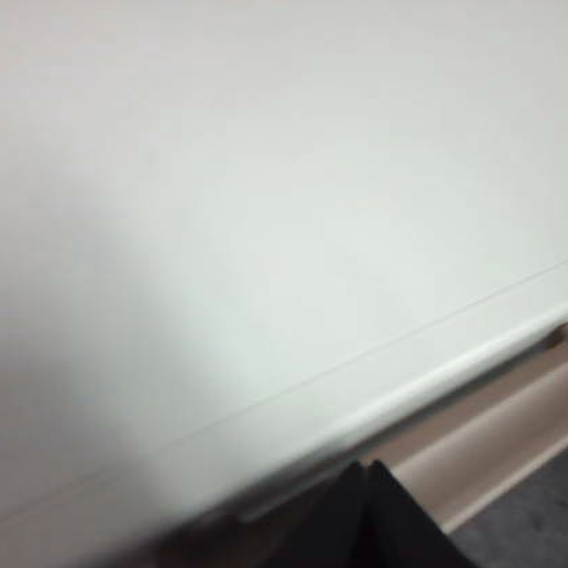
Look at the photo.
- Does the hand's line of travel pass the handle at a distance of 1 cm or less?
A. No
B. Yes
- A
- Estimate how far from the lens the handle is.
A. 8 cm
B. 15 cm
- B
